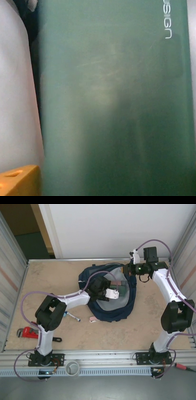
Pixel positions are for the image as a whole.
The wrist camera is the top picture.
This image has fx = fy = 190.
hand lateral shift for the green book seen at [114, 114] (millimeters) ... 1 left
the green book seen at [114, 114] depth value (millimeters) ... 82
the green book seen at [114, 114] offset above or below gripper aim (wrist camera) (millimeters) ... 32 up
